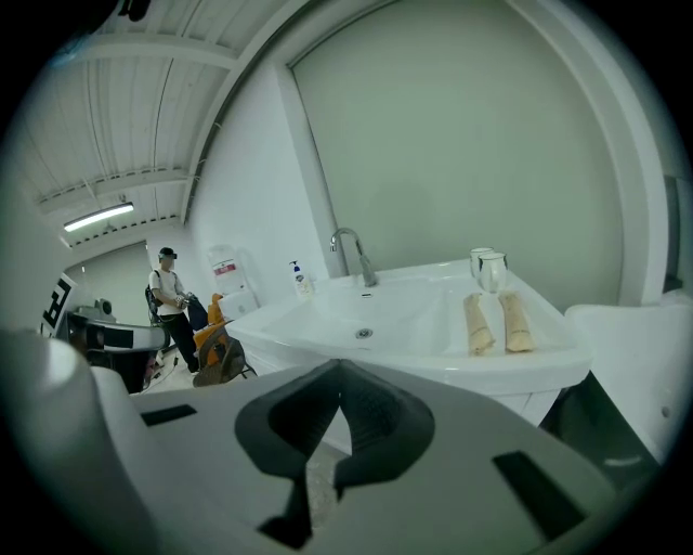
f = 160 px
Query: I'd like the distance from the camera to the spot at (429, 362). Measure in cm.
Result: 19.9
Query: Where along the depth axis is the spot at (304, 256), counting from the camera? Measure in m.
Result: 0.934
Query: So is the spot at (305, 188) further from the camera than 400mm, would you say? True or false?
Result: True
